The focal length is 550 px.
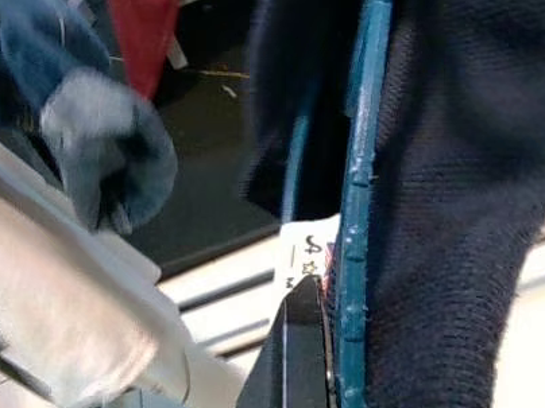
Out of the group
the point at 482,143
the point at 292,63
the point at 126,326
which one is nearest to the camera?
the point at 482,143

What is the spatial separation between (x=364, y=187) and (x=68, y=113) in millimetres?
277

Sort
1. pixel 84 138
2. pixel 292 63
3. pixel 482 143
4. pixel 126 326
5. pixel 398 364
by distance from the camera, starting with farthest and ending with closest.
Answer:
pixel 126 326, pixel 84 138, pixel 292 63, pixel 482 143, pixel 398 364

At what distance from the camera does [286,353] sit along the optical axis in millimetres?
76

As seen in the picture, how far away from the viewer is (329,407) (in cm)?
6.8

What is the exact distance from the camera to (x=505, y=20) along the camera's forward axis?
100mm

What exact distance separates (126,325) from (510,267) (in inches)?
16.20

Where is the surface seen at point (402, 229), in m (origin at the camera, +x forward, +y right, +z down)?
(0.085, 0.020, 0.004)

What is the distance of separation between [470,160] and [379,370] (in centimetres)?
4.3

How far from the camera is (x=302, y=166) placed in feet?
0.458

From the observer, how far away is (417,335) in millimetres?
67

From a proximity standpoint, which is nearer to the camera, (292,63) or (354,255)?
(354,255)

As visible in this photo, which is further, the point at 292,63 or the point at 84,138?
the point at 84,138

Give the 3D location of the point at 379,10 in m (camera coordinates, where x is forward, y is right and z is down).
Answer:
(0.101, 0.020, -0.036)

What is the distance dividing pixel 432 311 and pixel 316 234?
0.217 feet

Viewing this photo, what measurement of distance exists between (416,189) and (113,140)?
270 mm

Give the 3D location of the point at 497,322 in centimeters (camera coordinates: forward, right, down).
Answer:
(6.5, 2.7, 1.4)

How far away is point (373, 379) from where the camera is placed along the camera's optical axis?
68 millimetres

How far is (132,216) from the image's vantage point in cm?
36.2

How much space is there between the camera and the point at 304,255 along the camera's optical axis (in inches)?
5.19

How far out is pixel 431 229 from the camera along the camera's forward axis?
0.270 feet

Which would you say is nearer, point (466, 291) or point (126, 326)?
point (466, 291)
